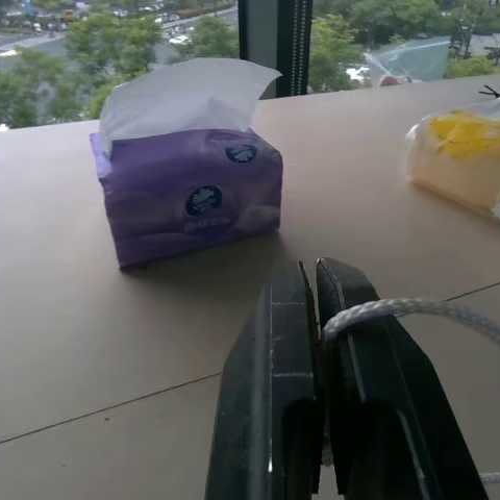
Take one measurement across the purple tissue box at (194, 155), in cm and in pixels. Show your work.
Physical size ~ 10.7 cm
Edge pixels: (99, 178), (262, 139)
Size in the image = sqrt((262 - 99)**2 + (178 - 139)**2) = 168 px
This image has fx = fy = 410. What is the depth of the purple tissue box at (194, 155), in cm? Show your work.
Depth = focal length * physical size / size in the image = 410 * 10.7 / 168 = 26.1 cm
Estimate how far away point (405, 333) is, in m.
0.068
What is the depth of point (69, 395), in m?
0.191
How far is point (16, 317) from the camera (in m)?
0.229
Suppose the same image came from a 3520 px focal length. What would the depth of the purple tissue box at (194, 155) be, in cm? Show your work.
Depth = focal length * physical size / size in the image = 3520 * 10.7 / 168 = 224.2 cm
